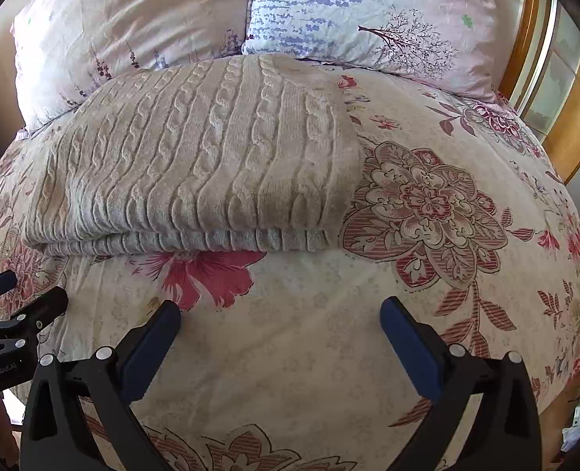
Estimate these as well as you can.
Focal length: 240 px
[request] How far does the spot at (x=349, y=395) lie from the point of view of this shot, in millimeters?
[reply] Close to 87 mm.
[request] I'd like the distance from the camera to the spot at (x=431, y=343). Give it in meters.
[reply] Maybe 0.068 m.
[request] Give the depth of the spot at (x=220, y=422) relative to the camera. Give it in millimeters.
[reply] Its depth is about 79 mm.
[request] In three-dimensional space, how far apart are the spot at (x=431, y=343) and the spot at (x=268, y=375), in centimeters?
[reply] I get 6.9 cm.
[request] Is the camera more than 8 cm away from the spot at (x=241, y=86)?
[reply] yes
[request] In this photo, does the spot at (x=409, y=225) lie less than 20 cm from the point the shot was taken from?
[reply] yes
